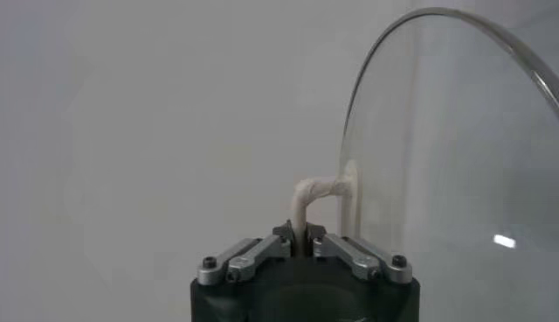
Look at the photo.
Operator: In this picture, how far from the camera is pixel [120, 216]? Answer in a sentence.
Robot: The camera is separated from pixel [120, 216] by 45.1 cm.
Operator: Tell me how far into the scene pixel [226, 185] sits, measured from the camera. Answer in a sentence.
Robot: Pixel [226, 185] appears at a camera distance of 45.0 cm.
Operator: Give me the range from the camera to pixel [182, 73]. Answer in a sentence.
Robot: The scene depth at pixel [182, 73] is 44.7 cm.
